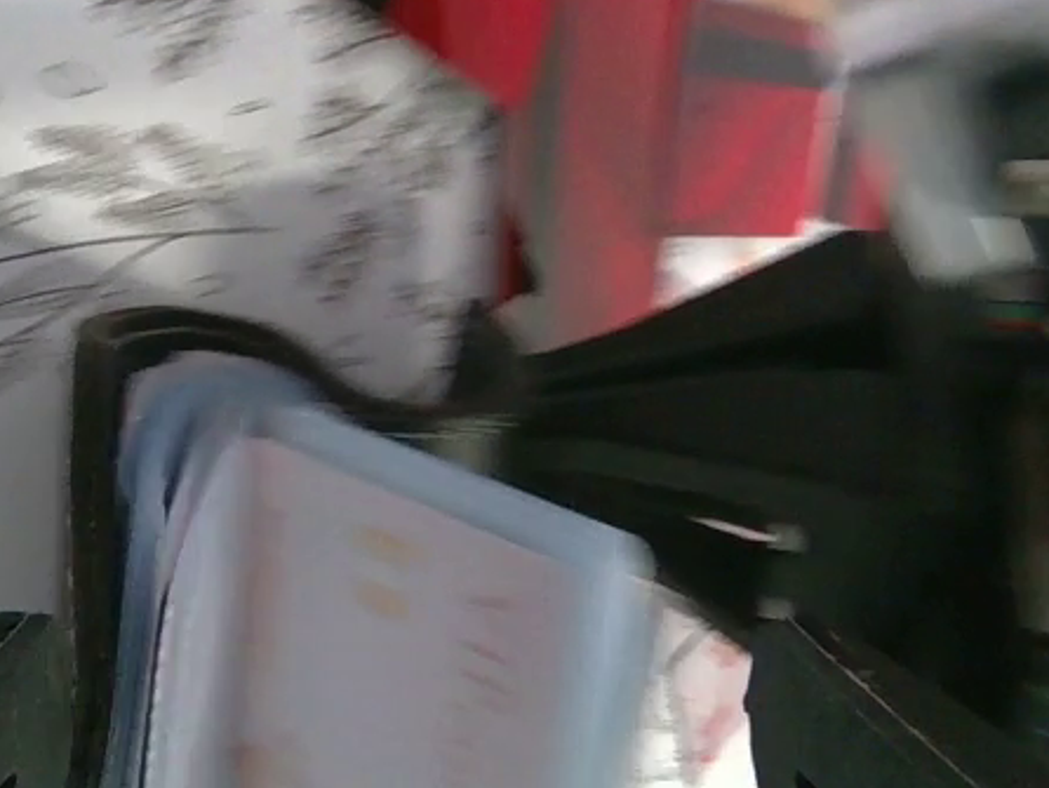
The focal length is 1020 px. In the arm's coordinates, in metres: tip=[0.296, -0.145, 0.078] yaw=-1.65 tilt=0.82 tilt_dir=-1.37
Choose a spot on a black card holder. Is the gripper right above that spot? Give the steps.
Black card holder: pixel (130, 339)
Going straight down, the gripper lands at: (66, 473)
Error right in the image ≈ 0.012 m
Error up in the image ≈ 0.017 m
Image right, in the arm's axes = (cos(yaw), sin(yaw)) = (cos(-1.65), sin(-1.65)) = (-0.079, -0.997)
Image up, in the arm's axes = (-sin(yaw), cos(yaw)) = (0.997, -0.079)
Move = error right × image right + error up × image up = 0.012 × (-0.079, -0.997) + 0.017 × (0.997, -0.079) = (0.016, -0.013) m
Target = tip + move = (0.296, -0.145) + (0.016, -0.013) = (0.312, -0.158) m
Length of the move = √(0.016² + (-0.013)²) = 0.021 m
Lined up (within 0.02 m)? 0.021 ≥ 0.02, so no
